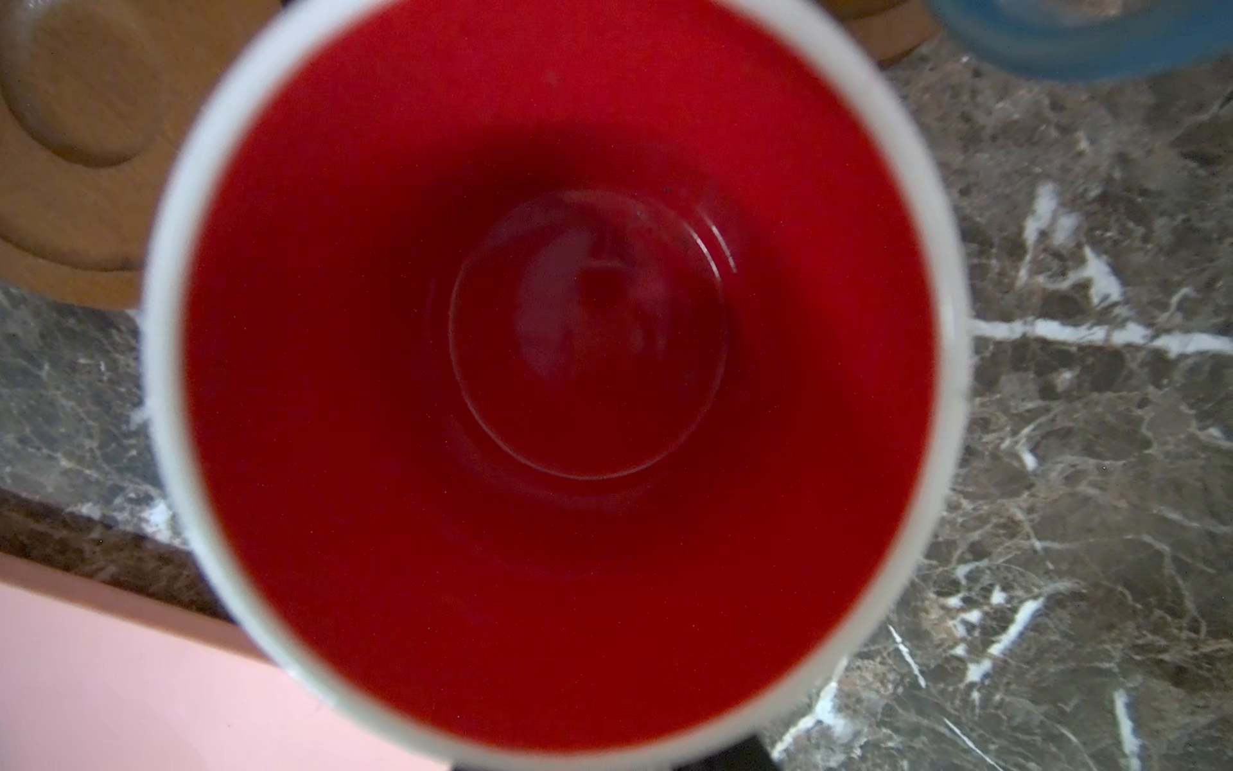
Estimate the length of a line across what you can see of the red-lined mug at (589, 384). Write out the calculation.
Physical size ~ 8.1 cm
Endpoints: (145, 384), (966, 384)
Size in the image = 966 - 145 = 821 px
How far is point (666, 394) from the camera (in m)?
0.123
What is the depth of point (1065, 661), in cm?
16.0
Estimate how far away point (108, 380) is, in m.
0.129
